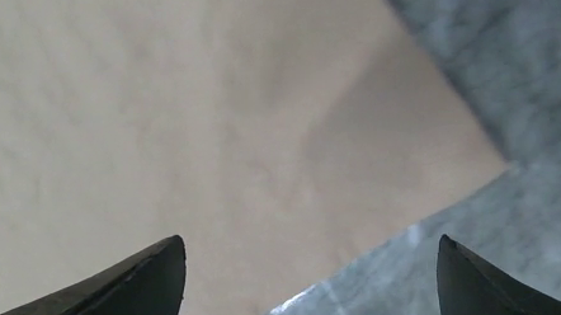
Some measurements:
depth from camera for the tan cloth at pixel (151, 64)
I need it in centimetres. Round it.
It's about 19 cm away.
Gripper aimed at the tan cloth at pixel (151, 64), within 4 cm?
No.
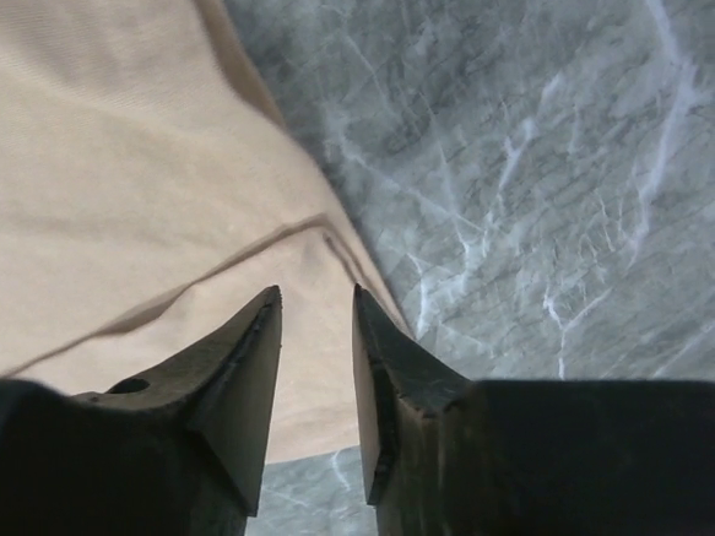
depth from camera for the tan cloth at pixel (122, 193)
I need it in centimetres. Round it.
It's about 16 cm away.
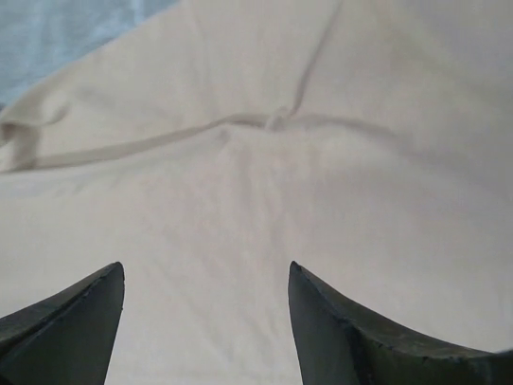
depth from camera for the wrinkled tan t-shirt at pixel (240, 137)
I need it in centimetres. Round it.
It's about 28 cm away.
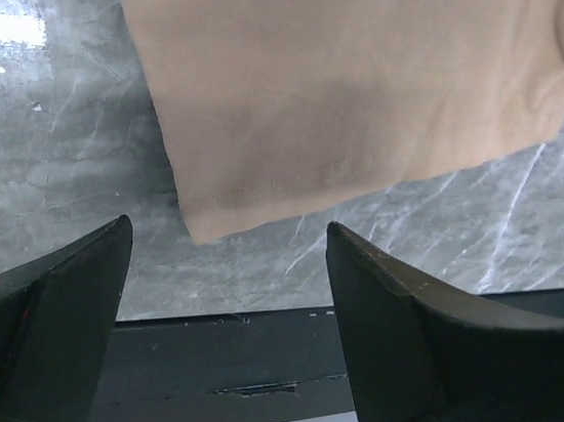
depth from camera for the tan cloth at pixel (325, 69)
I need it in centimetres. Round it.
It's about 15 cm away.
